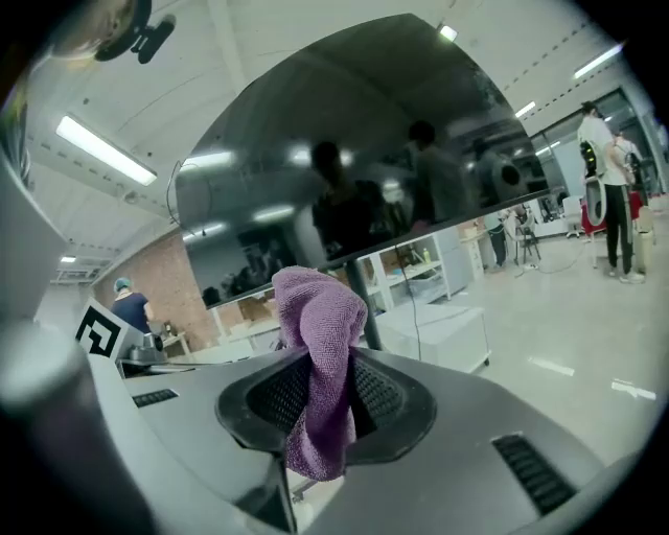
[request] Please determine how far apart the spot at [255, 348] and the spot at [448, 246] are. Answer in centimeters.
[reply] 337.7 centimeters
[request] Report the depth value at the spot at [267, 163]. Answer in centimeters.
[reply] 40.9 centimeters
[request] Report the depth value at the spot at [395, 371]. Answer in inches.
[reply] 2.7 inches
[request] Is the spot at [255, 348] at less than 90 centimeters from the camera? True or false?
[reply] False
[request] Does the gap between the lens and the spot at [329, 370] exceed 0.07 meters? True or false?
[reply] True
